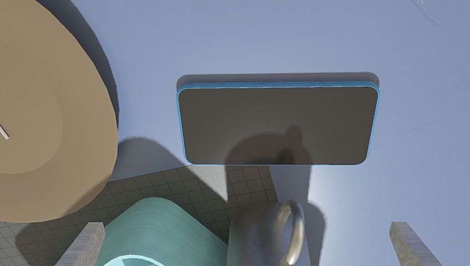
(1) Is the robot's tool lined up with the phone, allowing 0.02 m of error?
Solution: No.
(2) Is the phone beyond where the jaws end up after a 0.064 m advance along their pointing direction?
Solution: Yes.
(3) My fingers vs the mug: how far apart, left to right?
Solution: 0.023 m to the right.
